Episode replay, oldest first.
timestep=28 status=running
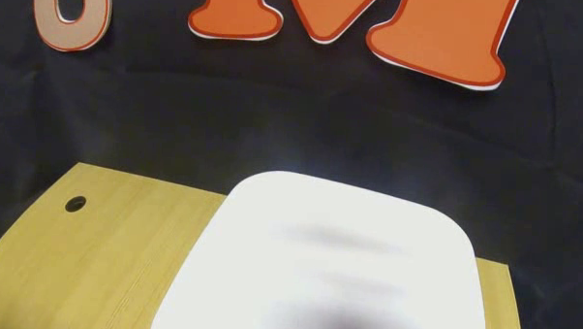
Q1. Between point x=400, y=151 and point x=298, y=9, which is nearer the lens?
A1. point x=298, y=9

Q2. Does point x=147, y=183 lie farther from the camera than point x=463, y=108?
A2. yes

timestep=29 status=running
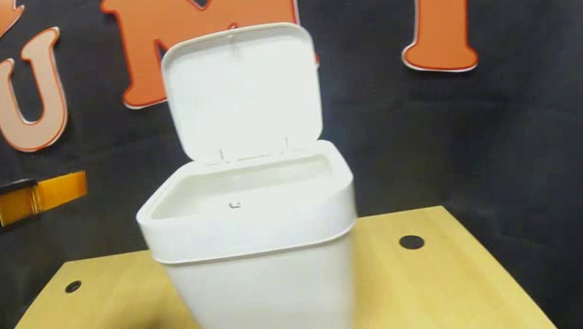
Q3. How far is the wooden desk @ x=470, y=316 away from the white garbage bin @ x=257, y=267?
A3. around 34.6 centimetres

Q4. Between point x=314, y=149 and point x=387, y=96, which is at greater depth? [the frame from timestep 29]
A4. point x=387, y=96

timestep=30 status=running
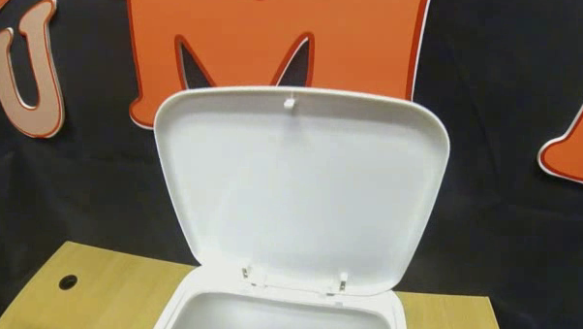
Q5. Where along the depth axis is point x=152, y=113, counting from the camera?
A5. around 35.0 centimetres

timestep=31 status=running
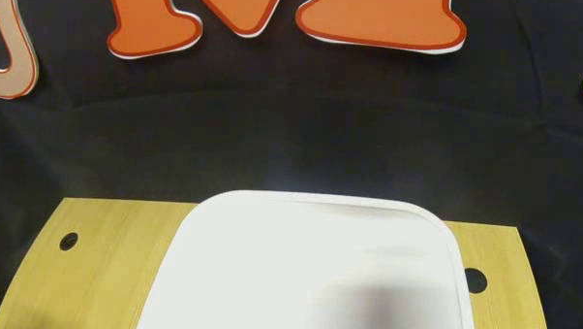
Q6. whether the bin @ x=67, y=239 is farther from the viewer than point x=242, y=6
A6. yes

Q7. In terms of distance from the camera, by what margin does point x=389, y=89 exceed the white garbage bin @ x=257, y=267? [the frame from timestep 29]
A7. around 28.0 centimetres

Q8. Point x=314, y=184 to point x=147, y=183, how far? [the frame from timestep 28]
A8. around 53.3 centimetres

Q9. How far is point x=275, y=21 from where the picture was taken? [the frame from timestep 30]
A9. around 26.4 centimetres

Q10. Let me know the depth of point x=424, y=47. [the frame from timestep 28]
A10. around 28.0 centimetres

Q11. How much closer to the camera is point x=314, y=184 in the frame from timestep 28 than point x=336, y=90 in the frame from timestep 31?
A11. 5.0 centimetres

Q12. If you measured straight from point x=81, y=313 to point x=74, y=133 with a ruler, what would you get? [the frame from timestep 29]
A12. around 43.1 centimetres

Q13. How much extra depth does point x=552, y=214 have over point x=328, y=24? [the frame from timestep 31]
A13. around 15.3 centimetres

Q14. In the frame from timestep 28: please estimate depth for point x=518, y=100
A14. around 27.6 centimetres

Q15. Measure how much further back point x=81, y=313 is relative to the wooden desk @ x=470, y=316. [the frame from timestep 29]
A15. around 13.7 centimetres

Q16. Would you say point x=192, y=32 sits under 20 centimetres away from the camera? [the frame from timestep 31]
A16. no

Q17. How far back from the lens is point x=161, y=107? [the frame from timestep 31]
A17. around 36.3 centimetres

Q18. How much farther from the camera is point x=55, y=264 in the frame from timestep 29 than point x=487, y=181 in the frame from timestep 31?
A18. 30.2 centimetres

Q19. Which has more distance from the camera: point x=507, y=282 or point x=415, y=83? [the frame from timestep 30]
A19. point x=507, y=282

